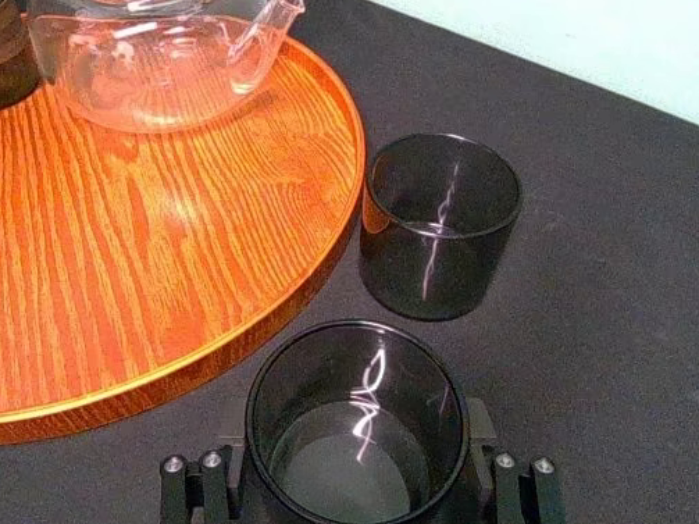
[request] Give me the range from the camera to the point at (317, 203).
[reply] The range from the camera to the point at (317, 203) is 11.6 inches.
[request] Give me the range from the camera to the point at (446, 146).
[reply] The range from the camera to the point at (446, 146) is 10.1 inches.
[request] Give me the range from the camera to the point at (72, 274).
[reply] The range from the camera to the point at (72, 274) is 10.2 inches.
